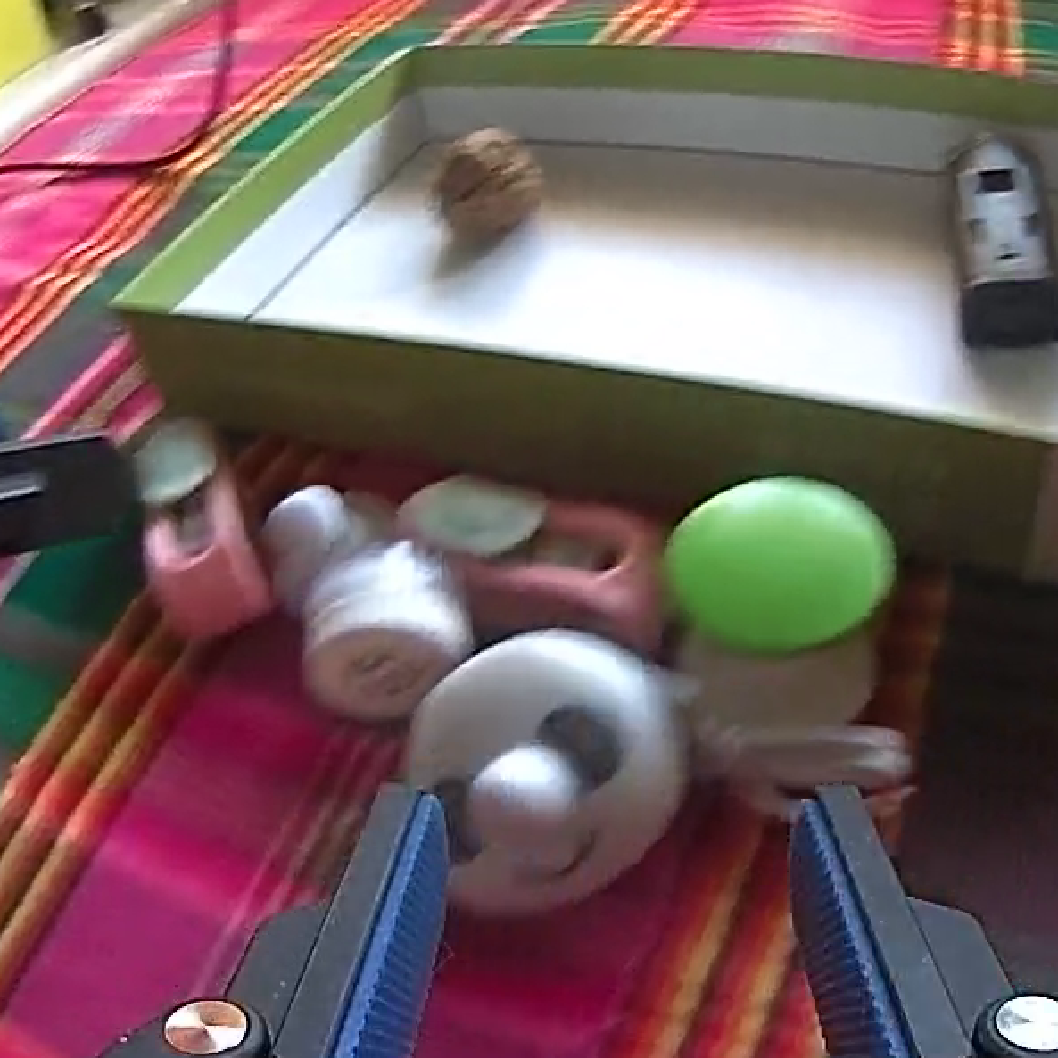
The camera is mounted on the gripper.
Prompt: To reach the round white toy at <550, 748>, which vertical direction in the picture must the green disc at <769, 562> travel?
Response: Down

Prompt: Is the measured width of the green disc above 2 cm?
Response: Yes

Prompt: If the robot picked up the box at <728, 289> and carried it over to the round white toy, would it move up or down in the image?
Response: Down

Prompt: If the robot picked up the box at <728, 289> and carried it to the round white toy, would that object end up farther from the camera or closer to it than where it started?
Response: Closer

Prompt: From the viewpoint of the camera, is the box at <728, 289> to the right or left of the round white toy?
Response: Right

Prompt: With the round white toy as the reference, is the green disc to its left or right in the image?
Response: Right

